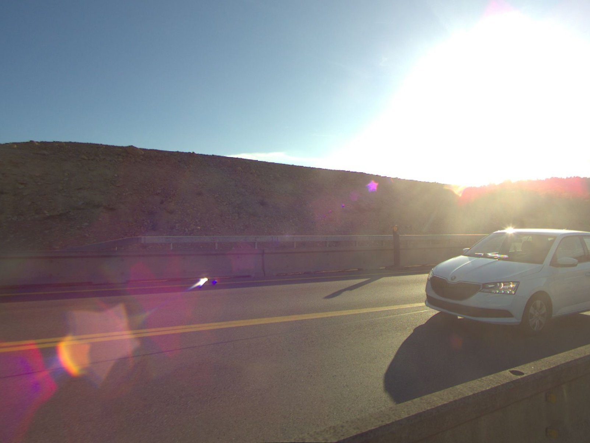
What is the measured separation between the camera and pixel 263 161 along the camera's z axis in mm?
22839

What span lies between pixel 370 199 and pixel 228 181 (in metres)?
9.32

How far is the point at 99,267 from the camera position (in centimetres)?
902

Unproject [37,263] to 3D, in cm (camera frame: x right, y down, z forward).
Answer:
(-595, 93, 852)

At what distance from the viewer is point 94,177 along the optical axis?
15.7 m

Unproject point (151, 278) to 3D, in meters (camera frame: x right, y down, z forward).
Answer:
(-3.83, 1.45, 9.75)

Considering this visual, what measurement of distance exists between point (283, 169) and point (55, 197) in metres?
12.4

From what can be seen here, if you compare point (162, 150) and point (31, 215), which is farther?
point (162, 150)

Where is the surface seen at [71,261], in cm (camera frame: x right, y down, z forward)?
(-532, 92, 877)

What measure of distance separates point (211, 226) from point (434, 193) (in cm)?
1972

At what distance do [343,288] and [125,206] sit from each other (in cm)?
1034

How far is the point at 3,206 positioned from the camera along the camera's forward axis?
42.2 ft

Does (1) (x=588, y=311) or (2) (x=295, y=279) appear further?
(2) (x=295, y=279)

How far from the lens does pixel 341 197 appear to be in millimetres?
21810

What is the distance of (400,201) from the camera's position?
81.0ft

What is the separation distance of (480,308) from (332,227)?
12.3 meters

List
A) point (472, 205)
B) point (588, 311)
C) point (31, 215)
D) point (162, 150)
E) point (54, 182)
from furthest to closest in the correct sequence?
point (472, 205), point (162, 150), point (54, 182), point (31, 215), point (588, 311)

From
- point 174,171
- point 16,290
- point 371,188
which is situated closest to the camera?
point 16,290

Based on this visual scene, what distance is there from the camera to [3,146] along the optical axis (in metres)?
15.7

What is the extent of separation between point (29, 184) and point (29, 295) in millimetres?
8830

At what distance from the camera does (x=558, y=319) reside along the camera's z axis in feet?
17.3

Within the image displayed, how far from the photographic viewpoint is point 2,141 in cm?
1654

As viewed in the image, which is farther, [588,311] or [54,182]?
[54,182]
